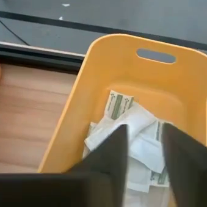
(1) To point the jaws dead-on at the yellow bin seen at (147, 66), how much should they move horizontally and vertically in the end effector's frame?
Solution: 0.6 inches right, 0.2 inches up.
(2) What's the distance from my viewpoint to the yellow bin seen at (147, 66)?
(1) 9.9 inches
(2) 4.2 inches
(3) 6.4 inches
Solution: 1
